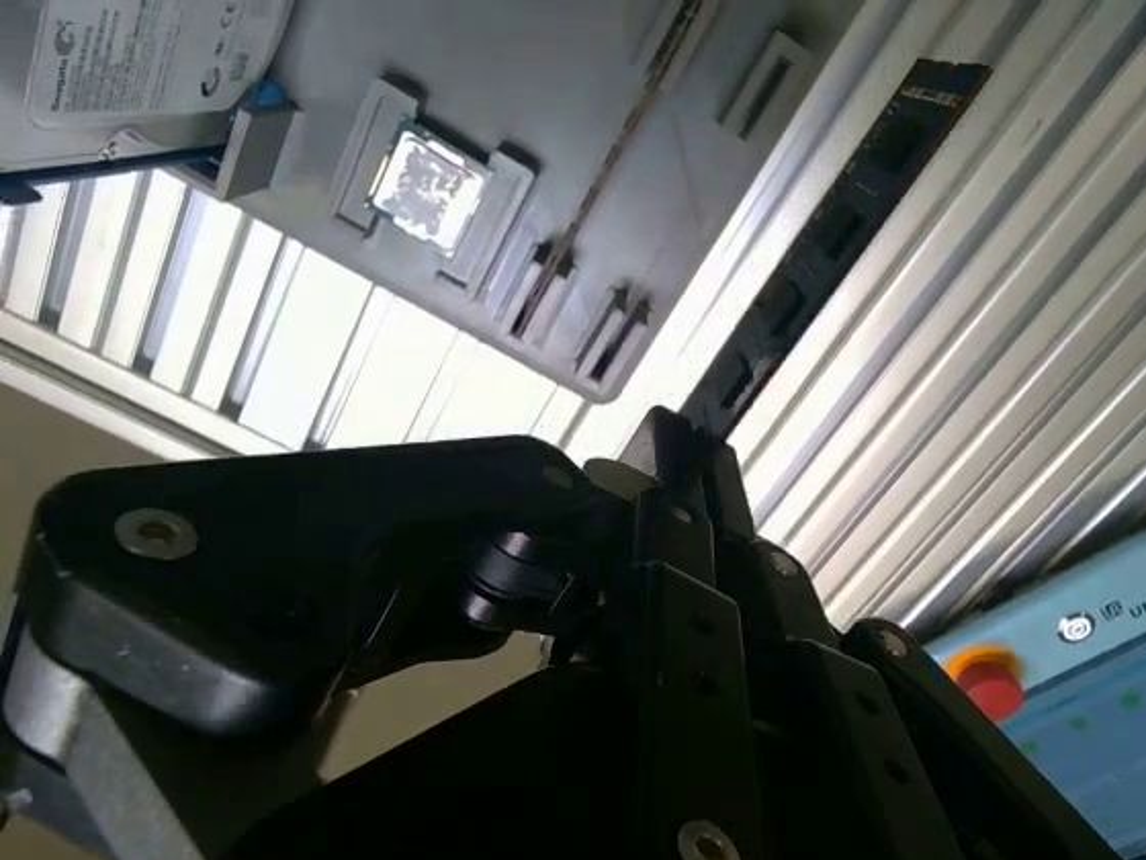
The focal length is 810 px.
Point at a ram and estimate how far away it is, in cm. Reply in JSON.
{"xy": [829, 234], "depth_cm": 13.9}
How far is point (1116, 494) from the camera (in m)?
0.38
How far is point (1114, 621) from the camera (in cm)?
37.5
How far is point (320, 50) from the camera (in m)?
0.29
